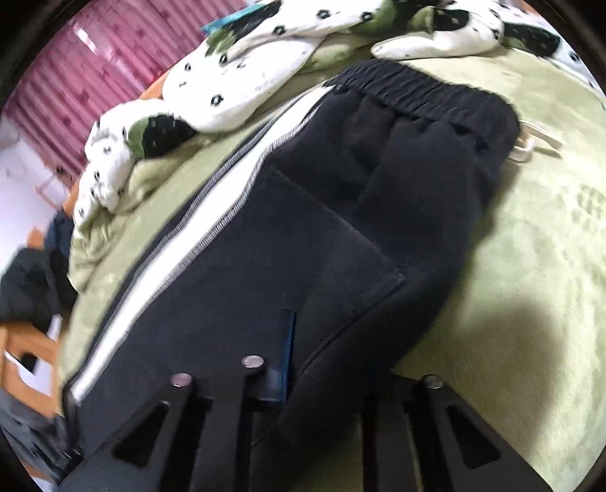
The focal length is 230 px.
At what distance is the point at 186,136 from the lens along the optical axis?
15.30 inches

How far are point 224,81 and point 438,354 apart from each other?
47.9cm

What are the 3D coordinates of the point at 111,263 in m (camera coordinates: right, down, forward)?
(-0.466, 0.014, 0.412)

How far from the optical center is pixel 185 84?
1.165 feet

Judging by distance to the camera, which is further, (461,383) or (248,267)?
(248,267)

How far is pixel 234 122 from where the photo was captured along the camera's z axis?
1.161ft

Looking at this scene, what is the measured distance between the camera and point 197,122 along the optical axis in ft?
1.140

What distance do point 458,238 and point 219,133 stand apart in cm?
45.8

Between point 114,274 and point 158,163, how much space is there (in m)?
0.260

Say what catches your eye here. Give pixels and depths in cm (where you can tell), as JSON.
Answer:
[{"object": "bed", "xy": [264, 64], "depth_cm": 29.9}, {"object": "white drawstring", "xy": [530, 148]}, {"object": "pants", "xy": [322, 235]}, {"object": "elastic waistband", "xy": [424, 90]}]

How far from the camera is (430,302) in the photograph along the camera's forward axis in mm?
93

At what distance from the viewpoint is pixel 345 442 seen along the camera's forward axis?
0.272ft

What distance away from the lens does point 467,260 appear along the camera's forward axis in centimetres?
9.6

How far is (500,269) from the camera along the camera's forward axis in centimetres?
8.4

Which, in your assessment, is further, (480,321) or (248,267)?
(248,267)

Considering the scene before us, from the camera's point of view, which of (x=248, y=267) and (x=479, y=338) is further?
(x=248, y=267)

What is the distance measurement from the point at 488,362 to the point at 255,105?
0.443 meters

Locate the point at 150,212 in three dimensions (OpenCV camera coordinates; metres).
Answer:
(-0.314, -0.092, 0.387)
